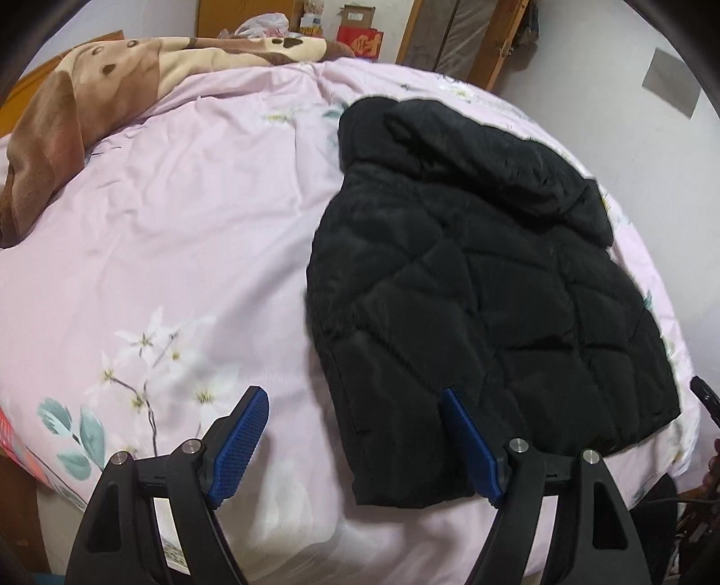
Which is the more distant of the spot at pixel (x=519, y=296) and the spot at pixel (x=491, y=200)? Format: JSON
Answer: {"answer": "spot at pixel (x=491, y=200)"}
Which is the more distant of the spot at pixel (x=147, y=264) and the spot at pixel (x=250, y=422)? Format: JSON
Answer: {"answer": "spot at pixel (x=147, y=264)"}
Which is the more distant of the spot at pixel (x=531, y=343) and the spot at pixel (x=185, y=159)? Format: JSON
Answer: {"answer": "spot at pixel (x=185, y=159)"}
